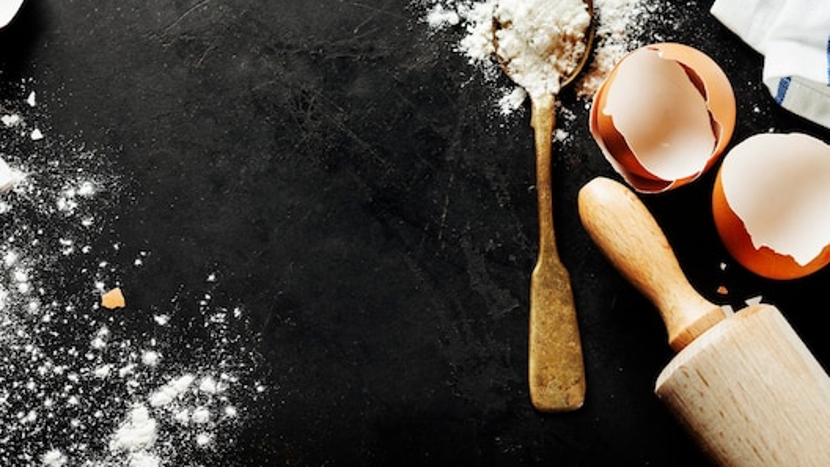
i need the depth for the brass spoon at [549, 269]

About 18.3 in

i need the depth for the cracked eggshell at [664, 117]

About 17.7 in

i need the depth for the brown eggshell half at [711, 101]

About 17.7 in

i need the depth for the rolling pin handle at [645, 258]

About 17.3 in

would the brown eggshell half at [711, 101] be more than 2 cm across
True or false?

True

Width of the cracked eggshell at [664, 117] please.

About 1.8 in

